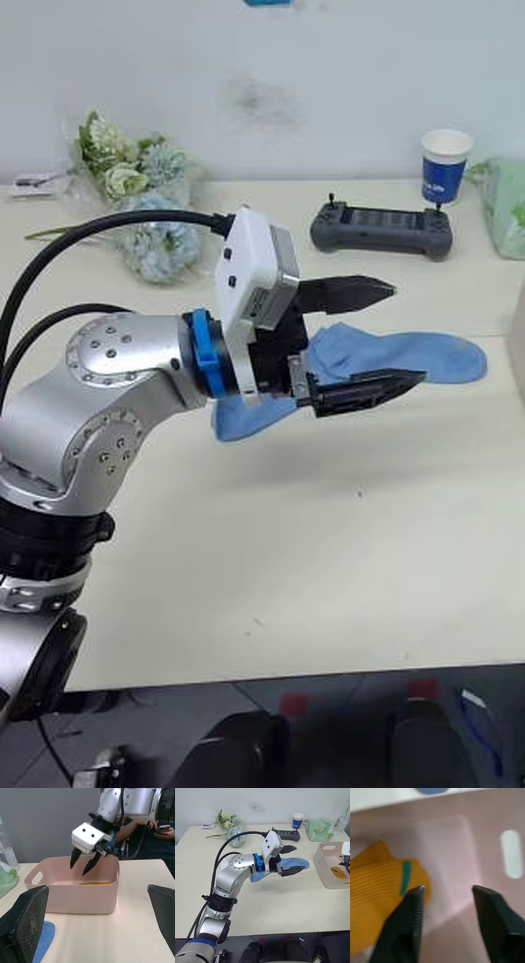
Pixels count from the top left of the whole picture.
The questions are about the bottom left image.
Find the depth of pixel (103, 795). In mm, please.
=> 278
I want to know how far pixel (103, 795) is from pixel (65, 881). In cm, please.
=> 27.3
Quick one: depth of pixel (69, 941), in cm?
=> 29.2
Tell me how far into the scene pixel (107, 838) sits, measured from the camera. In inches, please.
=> 12.0
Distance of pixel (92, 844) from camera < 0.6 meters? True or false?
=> True.
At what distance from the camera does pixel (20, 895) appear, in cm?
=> 7.4
